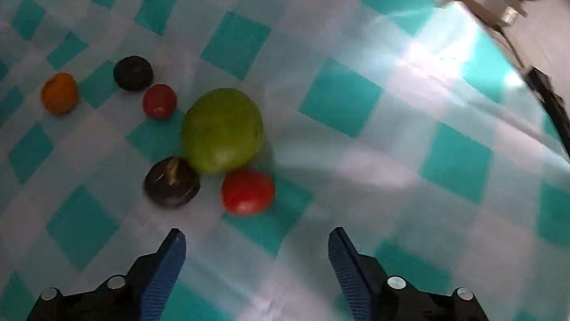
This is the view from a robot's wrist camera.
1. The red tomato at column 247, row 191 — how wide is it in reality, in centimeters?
About 3.7 centimeters
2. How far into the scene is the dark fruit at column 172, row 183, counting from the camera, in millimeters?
About 169 millimeters
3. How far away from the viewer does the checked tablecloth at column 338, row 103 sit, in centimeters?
About 18.9 centimeters
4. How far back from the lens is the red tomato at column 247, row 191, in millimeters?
About 168 millimeters
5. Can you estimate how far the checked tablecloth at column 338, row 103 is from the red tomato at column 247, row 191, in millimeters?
About 101 millimeters
